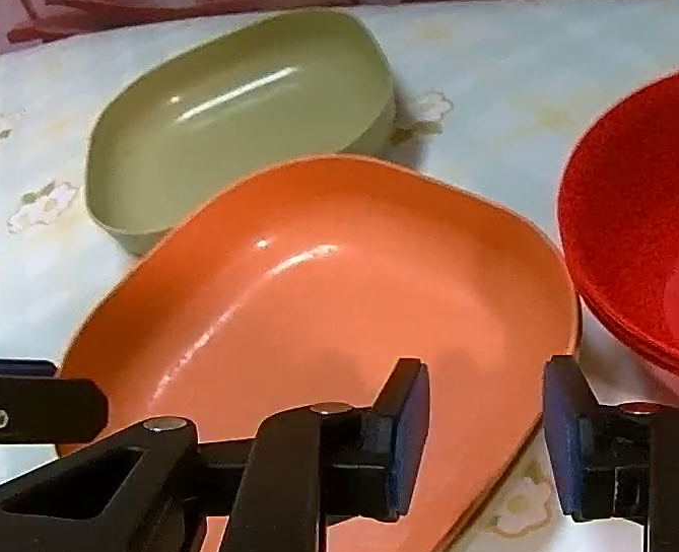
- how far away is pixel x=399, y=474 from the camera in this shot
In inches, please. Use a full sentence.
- The estimated depth of pixel x=399, y=474 from the camera is 3.9in.
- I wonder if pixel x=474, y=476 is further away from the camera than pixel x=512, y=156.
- No
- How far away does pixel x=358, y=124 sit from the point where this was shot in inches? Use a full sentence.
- The estimated depth of pixel x=358, y=124 from the camera is 13.0in.
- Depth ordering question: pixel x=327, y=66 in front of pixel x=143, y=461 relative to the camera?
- No
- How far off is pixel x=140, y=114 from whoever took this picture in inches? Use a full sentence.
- From the viewpoint of this photo, pixel x=140, y=114 is 15.2in away.
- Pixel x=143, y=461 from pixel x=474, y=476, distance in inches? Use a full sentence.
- As the crow flies, pixel x=143, y=461 to pixel x=474, y=476 is 5.6in.
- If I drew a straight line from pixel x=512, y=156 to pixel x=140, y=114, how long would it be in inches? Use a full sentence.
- Pixel x=140, y=114 lies at a distance from pixel x=512, y=156 of about 7.8in.
